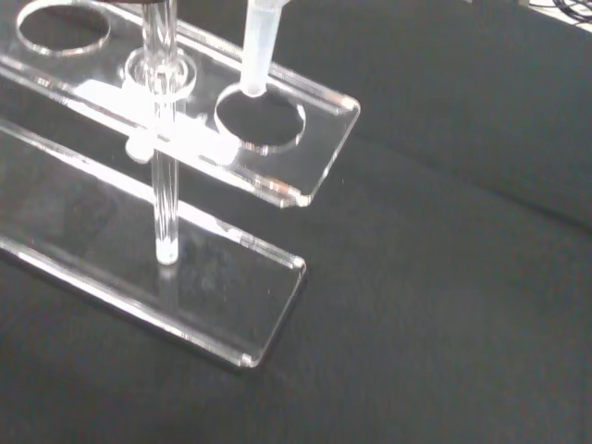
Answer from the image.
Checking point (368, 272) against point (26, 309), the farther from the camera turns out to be point (368, 272).
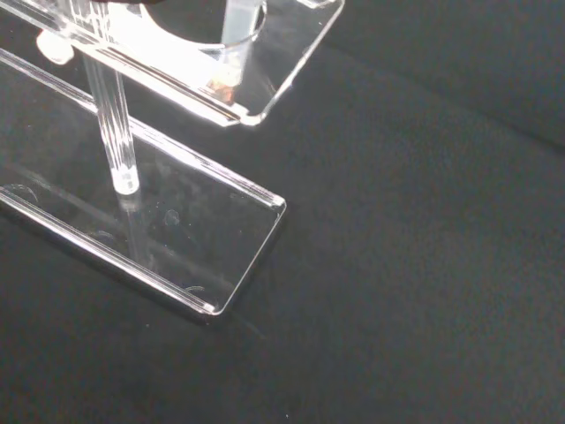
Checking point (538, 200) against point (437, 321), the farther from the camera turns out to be point (538, 200).
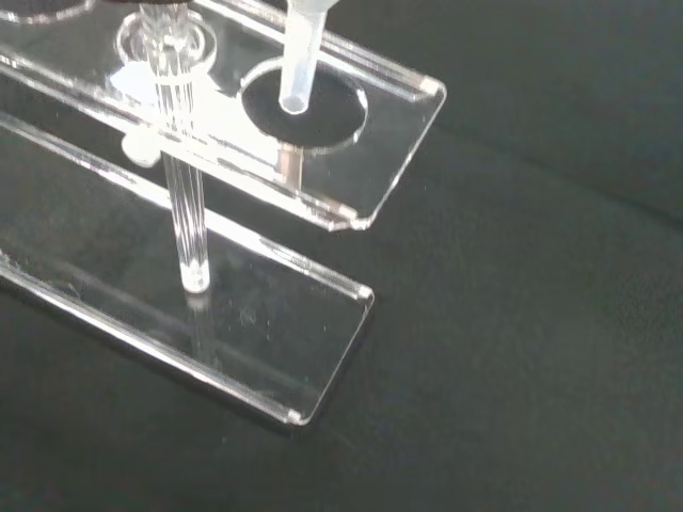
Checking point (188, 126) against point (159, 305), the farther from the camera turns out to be point (159, 305).
